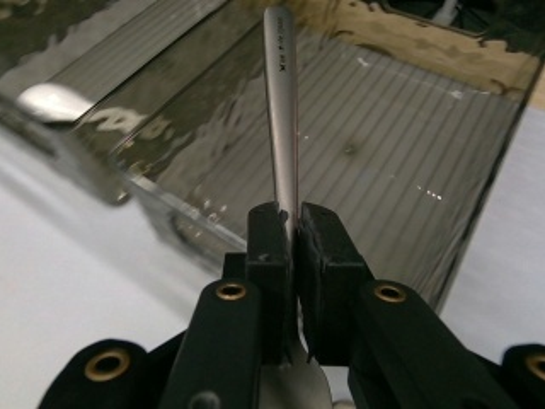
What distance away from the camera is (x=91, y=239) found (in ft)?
0.755

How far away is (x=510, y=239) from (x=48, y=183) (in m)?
0.306

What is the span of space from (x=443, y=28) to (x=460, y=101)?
0.060 meters

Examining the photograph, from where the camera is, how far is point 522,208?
0.796 feet

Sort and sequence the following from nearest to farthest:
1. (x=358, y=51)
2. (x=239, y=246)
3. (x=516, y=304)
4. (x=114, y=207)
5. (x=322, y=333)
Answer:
(x=322, y=333) < (x=239, y=246) < (x=516, y=304) < (x=114, y=207) < (x=358, y=51)

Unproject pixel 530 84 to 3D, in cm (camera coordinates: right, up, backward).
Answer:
(13.3, 6.2, -19.8)

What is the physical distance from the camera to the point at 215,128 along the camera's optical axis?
0.241 meters

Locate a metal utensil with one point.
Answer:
(281,109)

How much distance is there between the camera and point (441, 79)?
30.7cm

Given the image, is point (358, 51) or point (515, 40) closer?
point (515, 40)

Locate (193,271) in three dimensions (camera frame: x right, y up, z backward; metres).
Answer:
(-0.047, -0.040, -0.219)

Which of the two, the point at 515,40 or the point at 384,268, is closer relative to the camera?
the point at 384,268

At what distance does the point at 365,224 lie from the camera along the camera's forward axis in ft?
0.771

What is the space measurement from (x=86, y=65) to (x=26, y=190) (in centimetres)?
13.4

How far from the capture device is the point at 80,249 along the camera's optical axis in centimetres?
22.6

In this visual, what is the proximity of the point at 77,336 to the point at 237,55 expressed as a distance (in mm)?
188

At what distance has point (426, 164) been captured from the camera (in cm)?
26.0

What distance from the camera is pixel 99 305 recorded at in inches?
8.19
